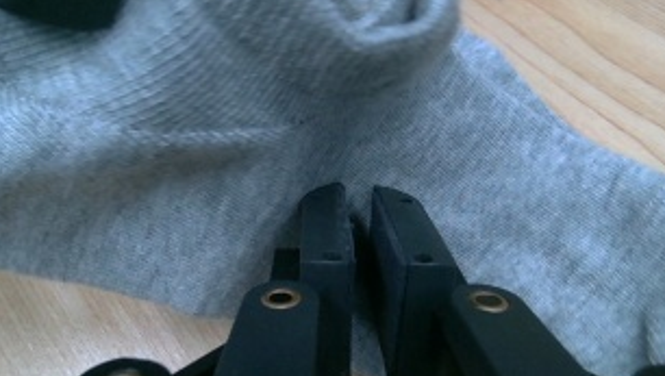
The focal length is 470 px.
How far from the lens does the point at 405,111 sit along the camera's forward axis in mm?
100

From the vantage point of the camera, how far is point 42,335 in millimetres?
106

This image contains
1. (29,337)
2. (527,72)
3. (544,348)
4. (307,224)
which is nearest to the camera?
(544,348)

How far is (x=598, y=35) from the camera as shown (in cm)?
14.9

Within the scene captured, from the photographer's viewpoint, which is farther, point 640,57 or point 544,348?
point 640,57

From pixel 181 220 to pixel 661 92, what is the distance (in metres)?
0.14

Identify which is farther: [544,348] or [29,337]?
[29,337]

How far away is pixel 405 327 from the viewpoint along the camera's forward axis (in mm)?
72

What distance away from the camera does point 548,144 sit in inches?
4.10

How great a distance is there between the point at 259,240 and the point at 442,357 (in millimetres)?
40

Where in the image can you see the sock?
(187, 114)

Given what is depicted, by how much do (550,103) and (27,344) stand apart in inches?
5.87

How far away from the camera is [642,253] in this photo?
9.4 cm

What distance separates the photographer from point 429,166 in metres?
0.10

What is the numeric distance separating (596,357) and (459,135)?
5.0 centimetres

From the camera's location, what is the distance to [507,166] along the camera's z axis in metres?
0.10

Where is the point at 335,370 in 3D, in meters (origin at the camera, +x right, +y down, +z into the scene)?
(0.000, 0.029, 0.073)

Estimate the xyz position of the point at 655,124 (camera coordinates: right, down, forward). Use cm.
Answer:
(8.8, -1.7, 13.2)
